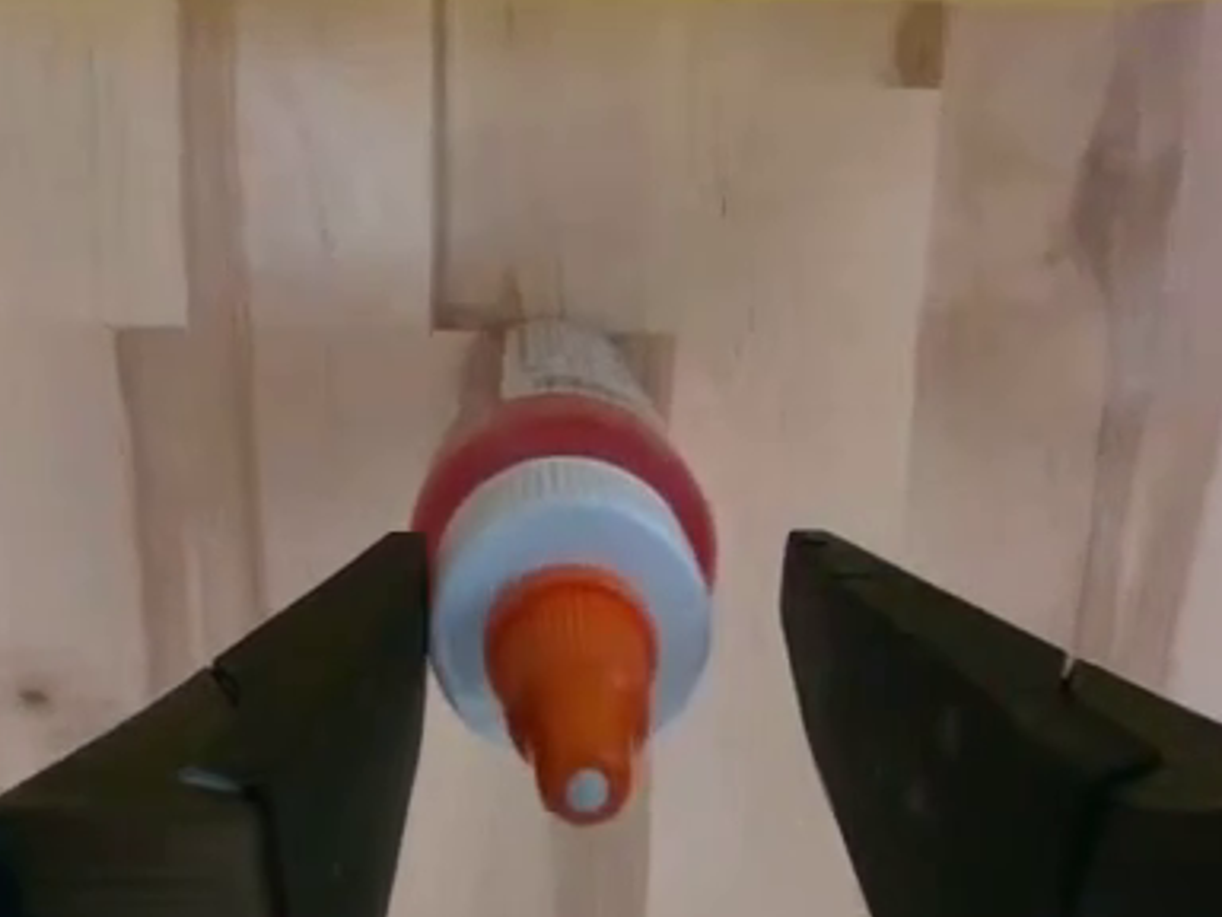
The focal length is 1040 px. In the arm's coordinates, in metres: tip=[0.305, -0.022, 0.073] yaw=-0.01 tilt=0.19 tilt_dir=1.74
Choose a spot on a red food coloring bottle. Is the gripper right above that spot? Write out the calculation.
Red food coloring bottle: at (561, 558)
Going straight down, the gripper lands at: (625, 588)
Error right in the picture ≈ -0.007 m
Error up in the picture ≈ 0.007 m
Picture right, in the arm's axes = (cos(yaw), sin(yaw)) = (cos(-0.01), sin(-0.01)) = (1.000, -0.010)
Picture up, in the arm's axes = (-sin(yaw), cos(yaw)) = (0.010, 1.000)
Move = error right × picture right + error up × picture up = -0.007 × (1.000, -0.010) + 0.007 × (0.010, 1.000) = (-0.007, 0.007) m
Target = tip + move = (0.305, -0.022) + (-0.007, 0.007) = (0.298, -0.015) m
Distance to move = √((-0.007)² + 0.007²) = 0.010 m
Lined up (within 0.02 m)? 0.010 < 0.02, so yes
